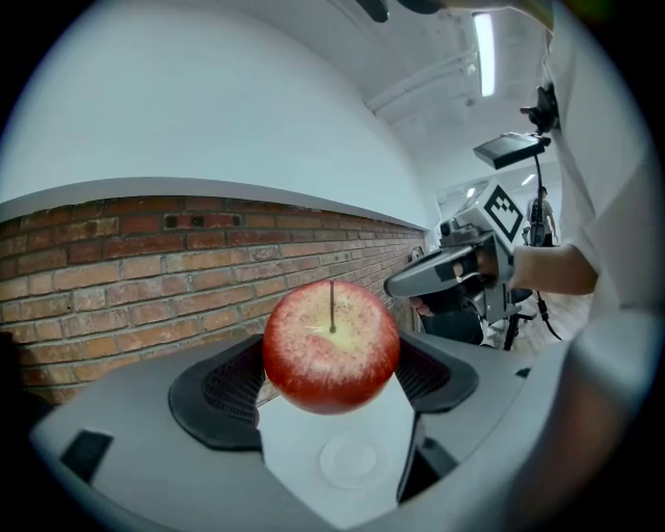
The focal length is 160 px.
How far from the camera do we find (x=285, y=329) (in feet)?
0.218

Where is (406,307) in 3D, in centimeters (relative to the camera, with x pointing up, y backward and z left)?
(-43.2, -140.2, -74.4)

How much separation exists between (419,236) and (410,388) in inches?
107.47

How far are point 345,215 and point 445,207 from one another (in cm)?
459.1

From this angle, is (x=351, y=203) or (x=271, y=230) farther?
(x=351, y=203)

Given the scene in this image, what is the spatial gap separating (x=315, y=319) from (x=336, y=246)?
710 millimetres

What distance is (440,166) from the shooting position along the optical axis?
2319 millimetres

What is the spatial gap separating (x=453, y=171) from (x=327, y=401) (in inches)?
140.31

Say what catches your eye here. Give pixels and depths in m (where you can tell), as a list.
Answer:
- small white plate (353, 460)
- apple (330, 346): 0.061 m

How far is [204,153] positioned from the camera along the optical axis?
0.849 feet

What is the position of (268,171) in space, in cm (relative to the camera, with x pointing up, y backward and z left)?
(25.7, -38.8, 17.4)

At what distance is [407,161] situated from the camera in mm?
2228

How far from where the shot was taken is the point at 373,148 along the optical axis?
1.068 m

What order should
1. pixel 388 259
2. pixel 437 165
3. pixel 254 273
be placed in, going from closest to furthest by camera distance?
pixel 254 273
pixel 388 259
pixel 437 165

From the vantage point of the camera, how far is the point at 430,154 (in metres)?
2.362

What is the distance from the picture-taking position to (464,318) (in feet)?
2.711

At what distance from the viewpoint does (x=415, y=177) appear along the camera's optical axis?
2.445 metres

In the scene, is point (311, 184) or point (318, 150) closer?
point (311, 184)
